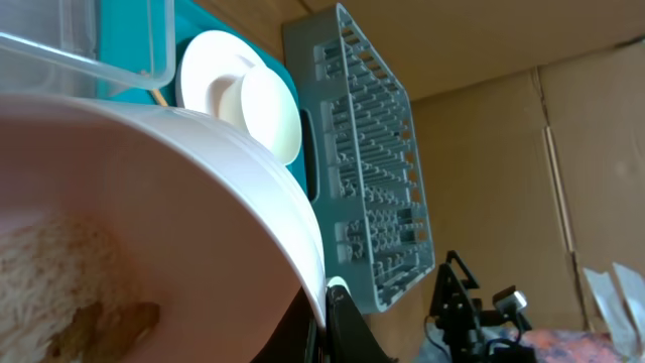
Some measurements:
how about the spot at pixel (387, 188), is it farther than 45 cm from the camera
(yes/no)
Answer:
Yes
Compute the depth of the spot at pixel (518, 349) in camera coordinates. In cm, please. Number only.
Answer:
49.1
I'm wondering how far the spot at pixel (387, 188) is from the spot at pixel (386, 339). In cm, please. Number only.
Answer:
36.6
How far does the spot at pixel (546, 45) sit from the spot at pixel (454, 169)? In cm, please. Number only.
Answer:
43.6
